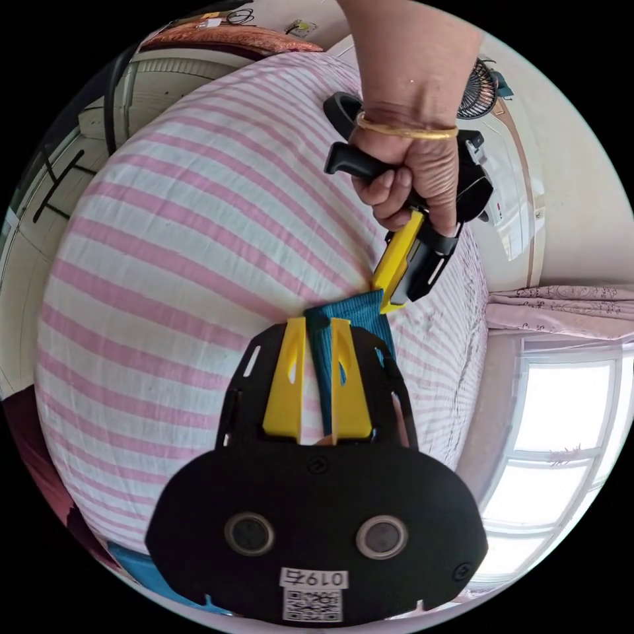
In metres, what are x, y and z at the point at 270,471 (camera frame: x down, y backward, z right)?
(0.044, -0.042, -0.015)

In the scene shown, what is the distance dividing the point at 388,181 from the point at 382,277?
12.1cm

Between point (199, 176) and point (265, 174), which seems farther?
point (265, 174)

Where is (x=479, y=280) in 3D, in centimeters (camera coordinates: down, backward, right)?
(-27.4, -93.9, 106.6)

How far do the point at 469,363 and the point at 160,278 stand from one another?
3.706 ft

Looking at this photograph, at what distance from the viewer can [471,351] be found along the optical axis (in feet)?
2.565

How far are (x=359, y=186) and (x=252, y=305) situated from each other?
15.6 cm

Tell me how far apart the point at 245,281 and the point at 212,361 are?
0.071 meters

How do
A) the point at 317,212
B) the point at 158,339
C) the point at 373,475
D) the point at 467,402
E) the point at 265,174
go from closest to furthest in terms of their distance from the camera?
1. the point at 373,475
2. the point at 158,339
3. the point at 265,174
4. the point at 317,212
5. the point at 467,402

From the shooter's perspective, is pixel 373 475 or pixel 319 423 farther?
pixel 319 423

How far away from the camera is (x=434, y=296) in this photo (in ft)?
1.319

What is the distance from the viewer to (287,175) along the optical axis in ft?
0.535

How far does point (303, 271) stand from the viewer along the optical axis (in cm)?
18.3

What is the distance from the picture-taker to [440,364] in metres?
0.445

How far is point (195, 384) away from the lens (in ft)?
0.394

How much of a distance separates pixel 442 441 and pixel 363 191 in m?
0.874

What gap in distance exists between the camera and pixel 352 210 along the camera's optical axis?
0.228m

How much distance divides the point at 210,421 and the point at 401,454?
150 mm

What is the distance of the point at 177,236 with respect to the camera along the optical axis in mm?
107

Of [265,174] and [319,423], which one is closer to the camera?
[265,174]

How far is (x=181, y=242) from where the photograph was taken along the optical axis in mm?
110

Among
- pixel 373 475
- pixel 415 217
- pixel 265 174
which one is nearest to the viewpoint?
pixel 373 475

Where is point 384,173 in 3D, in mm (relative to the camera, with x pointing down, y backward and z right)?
(-138, -133, 60)
